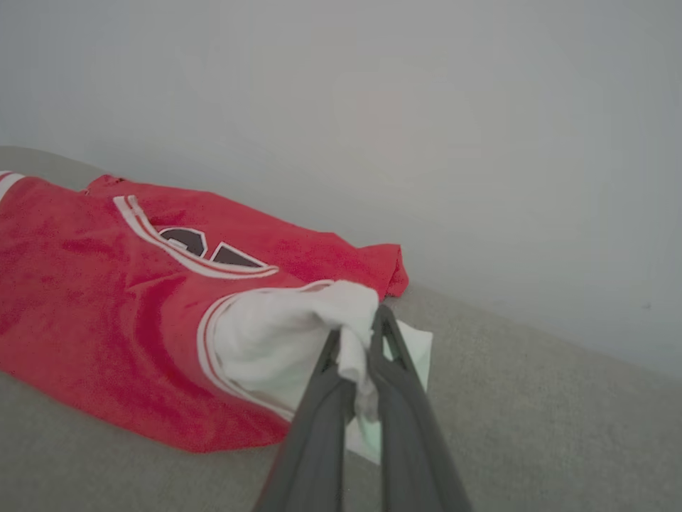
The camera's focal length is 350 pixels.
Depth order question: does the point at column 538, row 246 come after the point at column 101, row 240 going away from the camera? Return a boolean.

true

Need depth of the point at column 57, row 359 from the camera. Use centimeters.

It's about 24.0 centimetres away.

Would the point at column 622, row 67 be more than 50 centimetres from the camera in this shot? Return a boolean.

false

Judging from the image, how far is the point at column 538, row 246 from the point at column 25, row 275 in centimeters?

Around 48.8 centimetres.

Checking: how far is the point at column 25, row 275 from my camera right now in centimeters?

28.0 centimetres.

